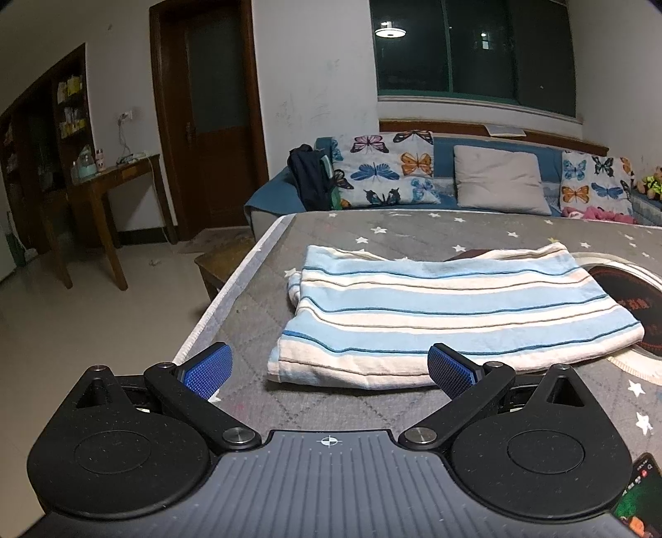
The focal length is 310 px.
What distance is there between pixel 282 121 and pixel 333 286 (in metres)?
1.894

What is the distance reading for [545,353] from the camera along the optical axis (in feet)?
0.741

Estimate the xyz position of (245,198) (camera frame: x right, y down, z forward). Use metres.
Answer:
(-0.679, -0.598, 2.367)

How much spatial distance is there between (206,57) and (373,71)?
135.7cm

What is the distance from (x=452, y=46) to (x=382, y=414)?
2.921 m

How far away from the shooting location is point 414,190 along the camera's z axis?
1.641 metres

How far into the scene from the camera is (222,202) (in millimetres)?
2419

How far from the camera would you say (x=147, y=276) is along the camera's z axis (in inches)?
73.36

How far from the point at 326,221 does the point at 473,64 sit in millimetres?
2606

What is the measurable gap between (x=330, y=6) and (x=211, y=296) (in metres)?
1.915

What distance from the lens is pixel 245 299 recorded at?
0.373 metres

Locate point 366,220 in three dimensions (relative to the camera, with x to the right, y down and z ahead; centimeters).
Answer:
(6.9, -9.9, 57.9)

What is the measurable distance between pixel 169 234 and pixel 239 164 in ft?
2.660

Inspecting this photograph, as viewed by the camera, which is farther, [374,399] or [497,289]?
[497,289]

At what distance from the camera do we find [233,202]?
7.873 feet

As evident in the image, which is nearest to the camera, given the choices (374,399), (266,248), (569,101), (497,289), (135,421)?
(135,421)

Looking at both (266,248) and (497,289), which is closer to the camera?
(497,289)

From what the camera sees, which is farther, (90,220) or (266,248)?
(90,220)

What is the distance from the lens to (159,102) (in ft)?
5.993

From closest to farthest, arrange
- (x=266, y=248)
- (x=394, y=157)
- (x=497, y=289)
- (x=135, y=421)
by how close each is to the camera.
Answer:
1. (x=135, y=421)
2. (x=497, y=289)
3. (x=266, y=248)
4. (x=394, y=157)

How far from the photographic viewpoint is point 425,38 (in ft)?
6.551

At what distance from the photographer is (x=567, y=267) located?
336 millimetres

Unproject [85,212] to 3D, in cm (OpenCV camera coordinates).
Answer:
(-232.4, -57.5, 223.2)
